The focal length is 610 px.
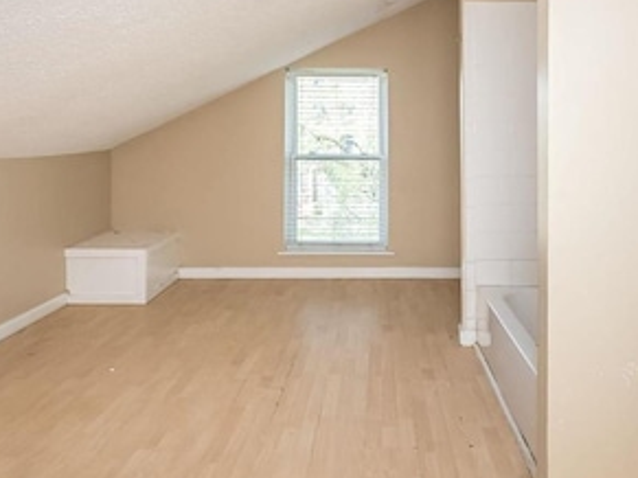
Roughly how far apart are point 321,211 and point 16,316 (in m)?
2.40

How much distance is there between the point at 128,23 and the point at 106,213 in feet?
9.87

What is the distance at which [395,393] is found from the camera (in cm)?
284

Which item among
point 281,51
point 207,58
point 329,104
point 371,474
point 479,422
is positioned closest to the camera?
point 371,474

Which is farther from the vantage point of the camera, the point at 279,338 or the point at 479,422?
the point at 279,338

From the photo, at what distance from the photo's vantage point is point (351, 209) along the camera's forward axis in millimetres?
5058

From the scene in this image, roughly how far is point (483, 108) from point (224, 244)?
261 centimetres

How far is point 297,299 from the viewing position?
446 cm

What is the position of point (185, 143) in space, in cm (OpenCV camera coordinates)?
(-112, -81, 498)

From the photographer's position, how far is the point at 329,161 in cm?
501

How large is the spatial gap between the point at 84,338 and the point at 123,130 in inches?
57.8

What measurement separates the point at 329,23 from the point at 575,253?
2643 millimetres

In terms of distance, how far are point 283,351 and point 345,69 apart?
98.2 inches

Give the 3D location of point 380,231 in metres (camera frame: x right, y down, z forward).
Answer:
(0.50, -0.09, 5.05)

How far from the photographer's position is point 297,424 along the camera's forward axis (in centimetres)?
253

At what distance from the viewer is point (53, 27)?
6.45ft

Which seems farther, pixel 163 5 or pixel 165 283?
pixel 165 283

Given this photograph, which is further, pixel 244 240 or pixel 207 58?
pixel 244 240

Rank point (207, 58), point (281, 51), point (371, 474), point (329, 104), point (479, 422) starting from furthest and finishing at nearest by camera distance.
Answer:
point (329, 104), point (281, 51), point (207, 58), point (479, 422), point (371, 474)

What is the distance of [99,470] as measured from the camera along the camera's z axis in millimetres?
2182

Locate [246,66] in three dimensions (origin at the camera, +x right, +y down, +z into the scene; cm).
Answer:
(-50, -119, 402)

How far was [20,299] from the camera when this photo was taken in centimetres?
370

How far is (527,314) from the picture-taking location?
10.6 feet
